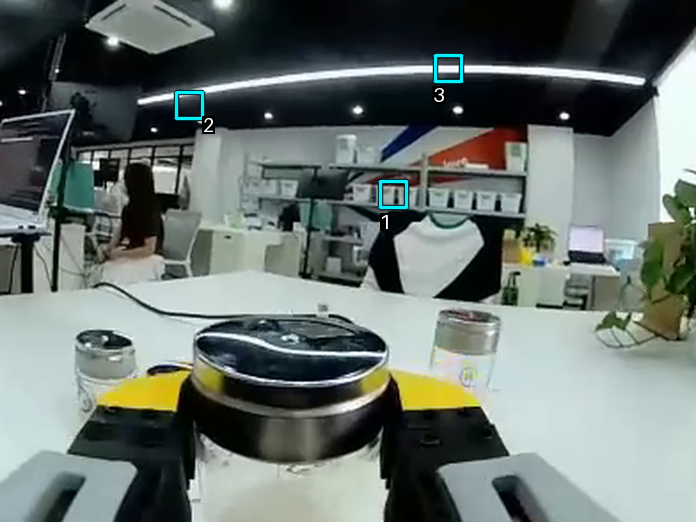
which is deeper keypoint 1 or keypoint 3 Keypoint 1 is further.
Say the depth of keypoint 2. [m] It's roughly 4.99 m from the lens.
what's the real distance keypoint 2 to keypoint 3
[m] They're about 3.88 m apart.
